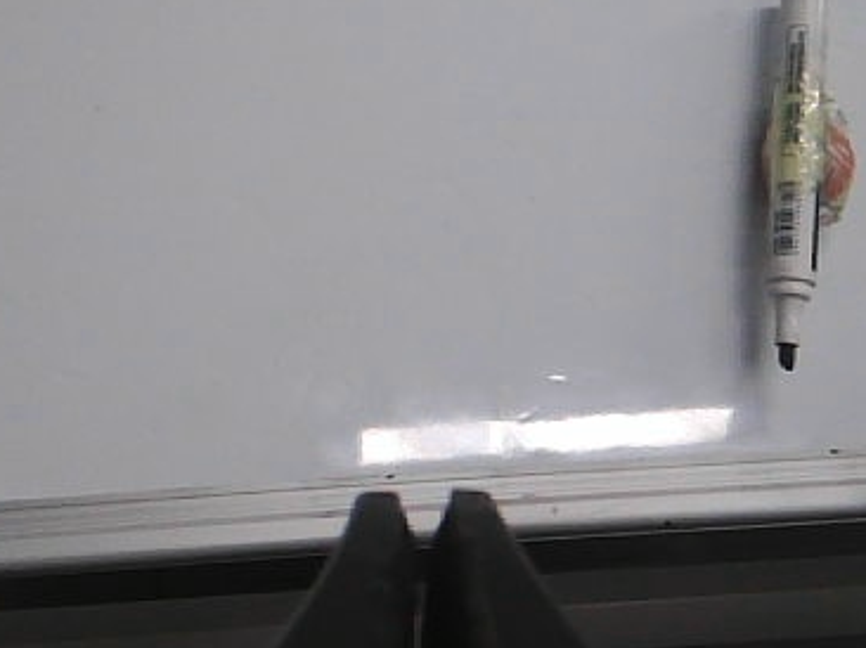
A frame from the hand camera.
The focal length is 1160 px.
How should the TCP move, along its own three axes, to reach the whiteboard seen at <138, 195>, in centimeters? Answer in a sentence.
The gripper should go 8.3 centimetres to the left, 3.9 centimetres down and 24.1 centimetres forward.
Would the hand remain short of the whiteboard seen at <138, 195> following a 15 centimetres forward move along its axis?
yes
